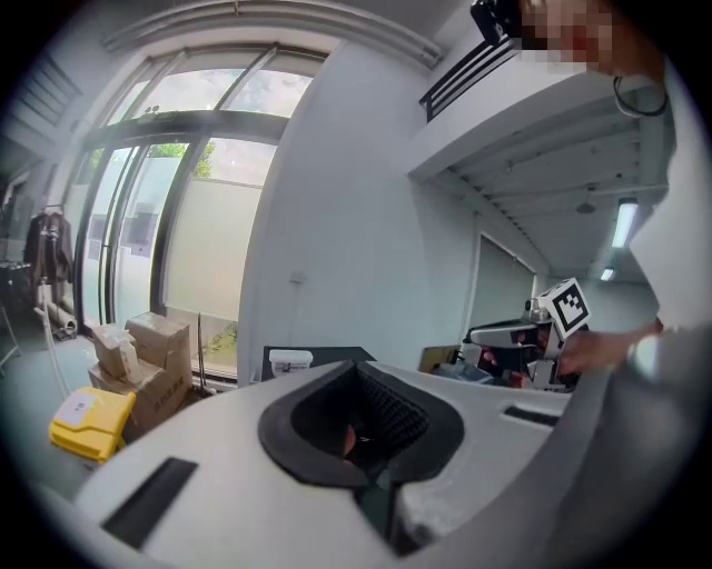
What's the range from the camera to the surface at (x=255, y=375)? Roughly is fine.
1.0 m.
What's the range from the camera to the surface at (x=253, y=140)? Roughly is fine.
1.2 m.
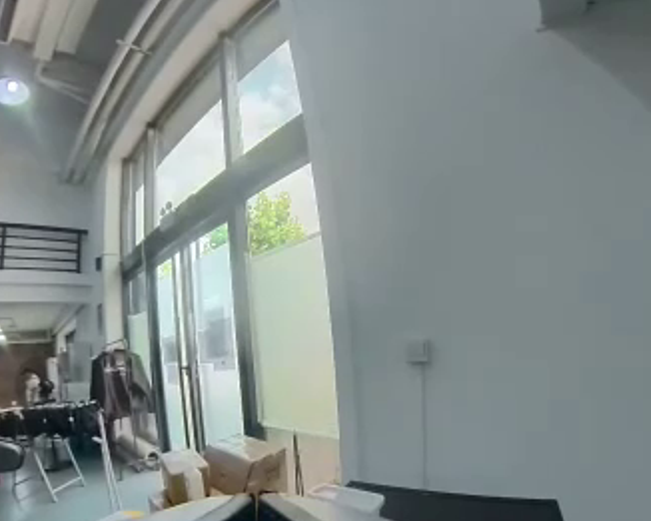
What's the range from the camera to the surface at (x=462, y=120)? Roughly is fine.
1.2 m.
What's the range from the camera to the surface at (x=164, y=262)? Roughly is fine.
3.1 m.
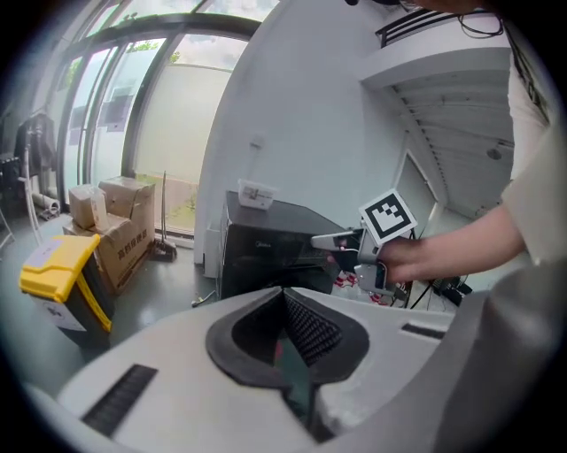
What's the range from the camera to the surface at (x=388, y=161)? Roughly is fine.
1.5 m.
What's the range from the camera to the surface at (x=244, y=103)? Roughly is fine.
0.8 m.
